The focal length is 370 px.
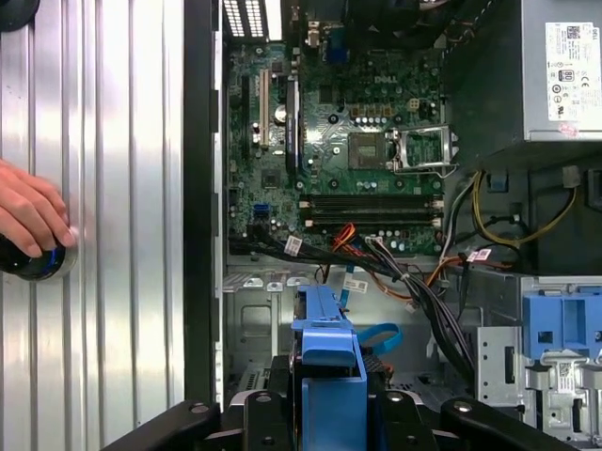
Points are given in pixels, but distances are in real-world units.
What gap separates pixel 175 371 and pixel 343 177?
0.990 ft

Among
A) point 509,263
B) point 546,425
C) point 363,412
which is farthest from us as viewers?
point 509,263

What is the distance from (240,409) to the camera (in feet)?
0.373

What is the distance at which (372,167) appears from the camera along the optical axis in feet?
1.396

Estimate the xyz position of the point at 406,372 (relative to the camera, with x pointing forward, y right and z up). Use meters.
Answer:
(0.438, 0.127, -0.169)

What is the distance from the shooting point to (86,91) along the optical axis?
0.442 meters

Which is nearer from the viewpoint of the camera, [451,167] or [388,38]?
[388,38]

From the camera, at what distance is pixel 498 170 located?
0.418 meters

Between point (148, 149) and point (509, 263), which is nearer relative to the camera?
point (509, 263)

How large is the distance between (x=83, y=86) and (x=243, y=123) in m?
0.202

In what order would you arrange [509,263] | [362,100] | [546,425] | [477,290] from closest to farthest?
[546,425] → [477,290] → [509,263] → [362,100]

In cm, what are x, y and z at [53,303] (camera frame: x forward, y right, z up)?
(43.8, -29.1, -8.7)

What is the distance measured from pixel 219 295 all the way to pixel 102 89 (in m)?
0.328

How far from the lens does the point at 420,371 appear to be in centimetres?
43.8

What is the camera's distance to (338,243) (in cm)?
36.4

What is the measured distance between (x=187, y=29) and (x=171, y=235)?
0.241 metres

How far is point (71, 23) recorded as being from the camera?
446 millimetres

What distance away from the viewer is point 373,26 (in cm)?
34.7

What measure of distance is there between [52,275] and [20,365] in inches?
4.73

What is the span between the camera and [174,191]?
0.443m

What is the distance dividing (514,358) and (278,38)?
39.6cm

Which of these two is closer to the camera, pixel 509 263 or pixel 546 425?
pixel 546 425

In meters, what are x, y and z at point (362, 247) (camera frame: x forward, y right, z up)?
(0.381, 0.065, -0.018)
